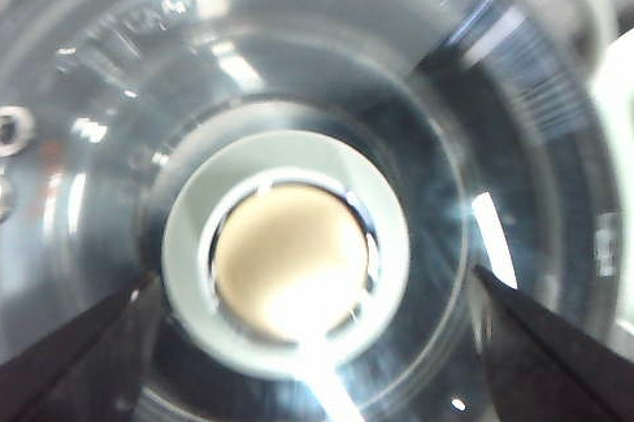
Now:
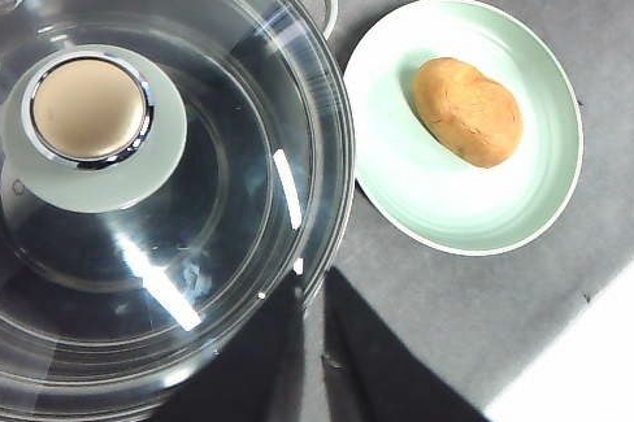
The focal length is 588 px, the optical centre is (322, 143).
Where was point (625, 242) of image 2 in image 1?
out of view
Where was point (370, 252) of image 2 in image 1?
hidden
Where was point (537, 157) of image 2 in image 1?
out of view
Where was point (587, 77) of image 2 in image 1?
out of view
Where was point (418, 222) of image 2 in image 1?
out of view
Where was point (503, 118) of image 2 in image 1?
out of view
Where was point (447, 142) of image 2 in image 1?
out of view
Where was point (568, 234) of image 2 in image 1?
out of view
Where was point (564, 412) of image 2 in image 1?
out of view
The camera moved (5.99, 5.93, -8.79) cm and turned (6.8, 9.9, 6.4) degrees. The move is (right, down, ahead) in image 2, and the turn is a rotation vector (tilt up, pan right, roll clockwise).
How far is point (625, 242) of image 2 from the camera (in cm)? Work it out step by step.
Match in image 1: out of view, so can't triangulate
Depth by eye: about 49.6 cm
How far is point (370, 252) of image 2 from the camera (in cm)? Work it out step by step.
Match in image 1: hidden, so can't triangulate
Depth by eye: about 44.2 cm
